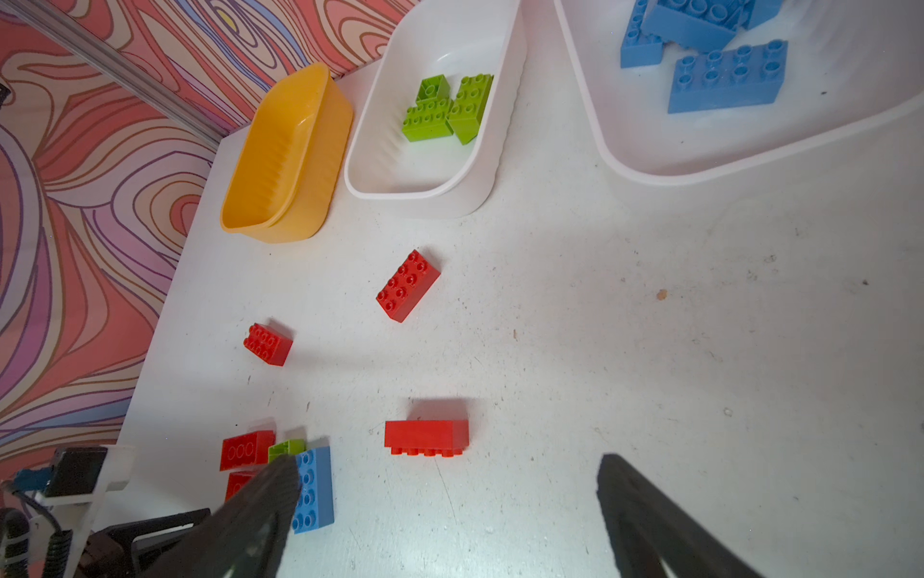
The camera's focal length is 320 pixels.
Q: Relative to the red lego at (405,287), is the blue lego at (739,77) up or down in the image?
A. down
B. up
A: B. up
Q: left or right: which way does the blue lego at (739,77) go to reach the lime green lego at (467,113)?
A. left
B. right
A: A. left
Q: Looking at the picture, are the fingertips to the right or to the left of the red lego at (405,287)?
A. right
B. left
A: A. right
